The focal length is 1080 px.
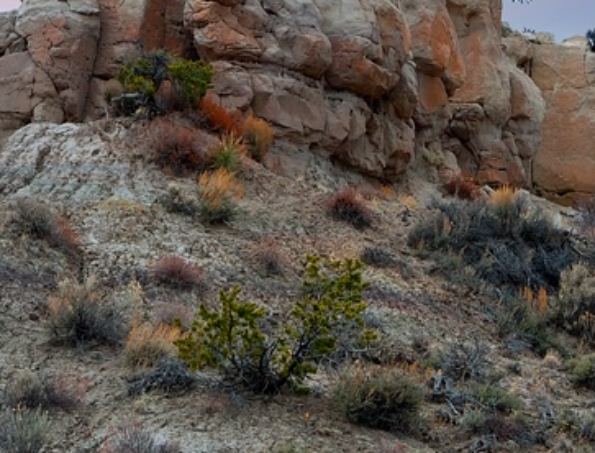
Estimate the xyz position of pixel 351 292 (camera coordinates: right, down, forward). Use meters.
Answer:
(0.63, 0.77, 12.84)

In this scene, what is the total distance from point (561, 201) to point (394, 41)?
9763 mm

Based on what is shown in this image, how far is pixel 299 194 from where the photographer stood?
20650 millimetres

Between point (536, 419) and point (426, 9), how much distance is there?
16.5 metres

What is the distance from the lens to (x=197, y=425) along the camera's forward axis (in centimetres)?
1162

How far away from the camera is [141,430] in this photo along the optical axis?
1145 centimetres

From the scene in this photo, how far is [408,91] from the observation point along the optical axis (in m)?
25.2

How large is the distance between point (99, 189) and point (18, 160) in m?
1.97

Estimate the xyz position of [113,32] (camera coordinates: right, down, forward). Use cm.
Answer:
(-387, -409, 2237)

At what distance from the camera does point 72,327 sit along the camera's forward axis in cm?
1380

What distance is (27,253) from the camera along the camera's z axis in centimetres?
1627

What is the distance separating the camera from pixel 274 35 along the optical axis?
22.4m

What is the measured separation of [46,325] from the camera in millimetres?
14426

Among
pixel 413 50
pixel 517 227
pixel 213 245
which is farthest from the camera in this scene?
pixel 413 50

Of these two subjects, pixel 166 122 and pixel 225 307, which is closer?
pixel 225 307

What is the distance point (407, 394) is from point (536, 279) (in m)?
7.21

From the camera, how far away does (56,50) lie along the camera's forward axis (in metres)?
21.6

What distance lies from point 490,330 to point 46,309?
6567mm

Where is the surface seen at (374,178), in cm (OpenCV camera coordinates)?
(176, -112, 2487)

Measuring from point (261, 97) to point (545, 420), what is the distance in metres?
10.8

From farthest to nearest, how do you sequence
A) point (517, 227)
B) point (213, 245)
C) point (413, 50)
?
point (413, 50) > point (517, 227) > point (213, 245)

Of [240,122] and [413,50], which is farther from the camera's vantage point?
[413,50]
